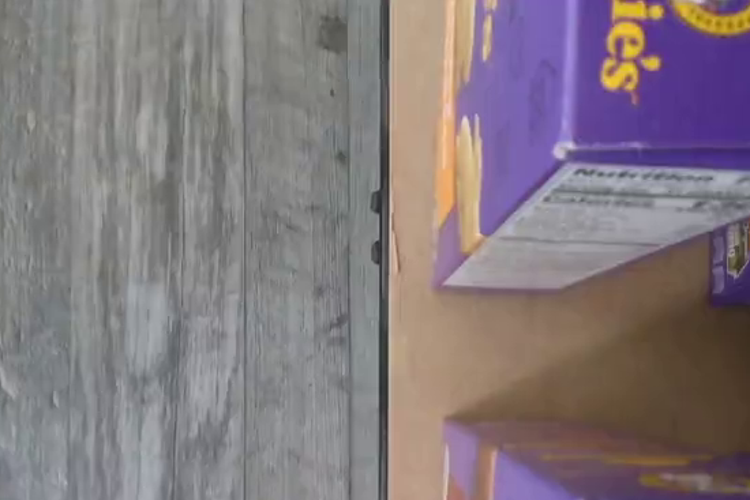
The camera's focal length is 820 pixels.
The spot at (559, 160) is 197mm above the tabletop.
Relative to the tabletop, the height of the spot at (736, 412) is 0mm.
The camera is 309mm above the tabletop.
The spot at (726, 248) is 17mm above the tabletop.
